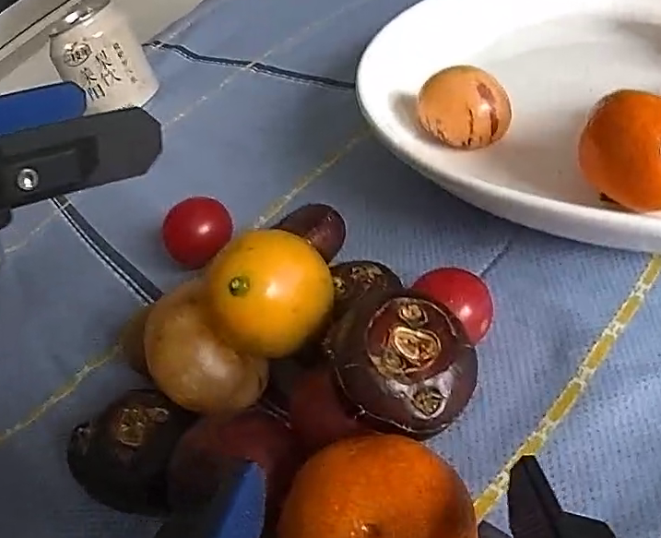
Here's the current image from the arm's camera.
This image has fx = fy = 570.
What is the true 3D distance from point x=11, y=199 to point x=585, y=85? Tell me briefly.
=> A string stretched from point x=11, y=199 to point x=585, y=85 would measure 25.4 cm.
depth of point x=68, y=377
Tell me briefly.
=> The range from the camera to point x=68, y=377 is 22.6 cm.
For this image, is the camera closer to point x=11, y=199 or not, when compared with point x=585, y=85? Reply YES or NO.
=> YES
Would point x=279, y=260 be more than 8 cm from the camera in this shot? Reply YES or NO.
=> YES
